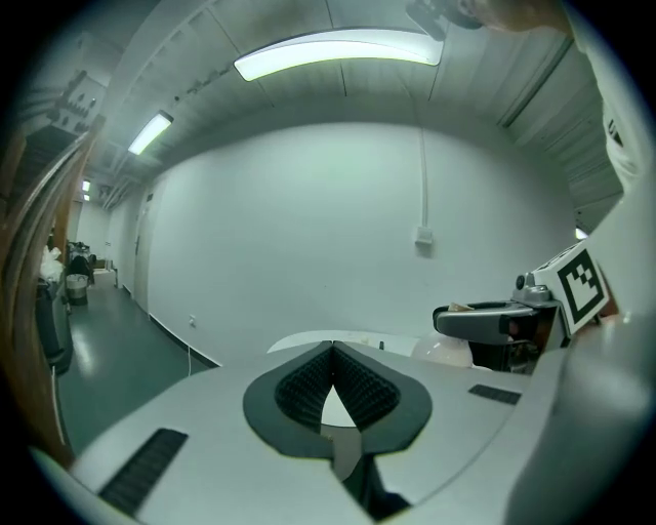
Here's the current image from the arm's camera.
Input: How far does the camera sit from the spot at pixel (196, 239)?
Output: roughly 115.9 centimeters
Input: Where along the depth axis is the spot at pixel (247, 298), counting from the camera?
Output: roughly 100.7 centimeters
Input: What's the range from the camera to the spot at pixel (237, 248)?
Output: roughly 104.1 centimeters
